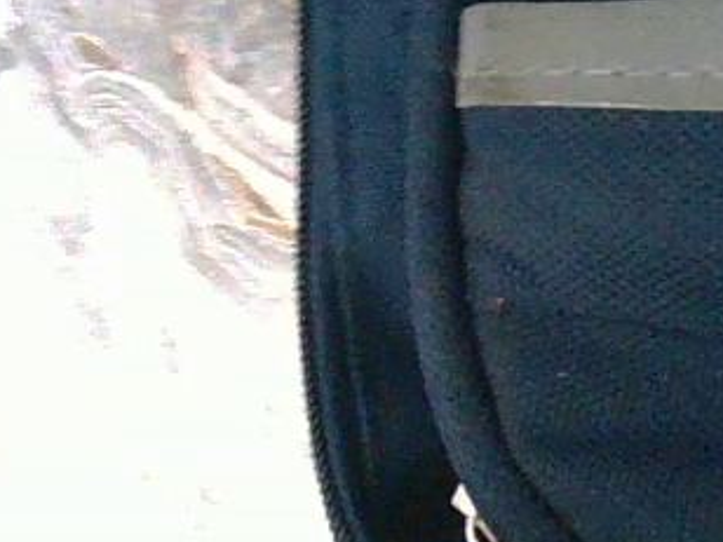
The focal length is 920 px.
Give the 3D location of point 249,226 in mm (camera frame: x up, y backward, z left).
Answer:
(9, -179, 20)

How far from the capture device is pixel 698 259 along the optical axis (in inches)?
2.51

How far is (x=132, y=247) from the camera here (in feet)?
0.65

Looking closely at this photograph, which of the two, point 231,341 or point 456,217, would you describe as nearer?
point 456,217

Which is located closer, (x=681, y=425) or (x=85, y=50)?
(x=681, y=425)

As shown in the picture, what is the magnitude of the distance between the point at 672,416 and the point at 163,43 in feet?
0.48

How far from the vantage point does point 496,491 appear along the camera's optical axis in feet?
0.24

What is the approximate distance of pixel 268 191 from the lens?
17.5 centimetres

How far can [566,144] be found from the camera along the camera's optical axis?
70 millimetres

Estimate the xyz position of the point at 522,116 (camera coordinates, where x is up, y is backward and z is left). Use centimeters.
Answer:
(1.3, -7.3, -1.3)

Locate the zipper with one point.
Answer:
(484, 533)

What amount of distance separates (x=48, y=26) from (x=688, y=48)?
17.6cm

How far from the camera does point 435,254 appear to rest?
0.08 m

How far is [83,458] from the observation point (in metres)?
0.22

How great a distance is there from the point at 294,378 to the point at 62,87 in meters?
0.09

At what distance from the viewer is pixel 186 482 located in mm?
196

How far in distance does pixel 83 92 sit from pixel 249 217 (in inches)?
2.10

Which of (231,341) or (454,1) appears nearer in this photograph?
(454,1)
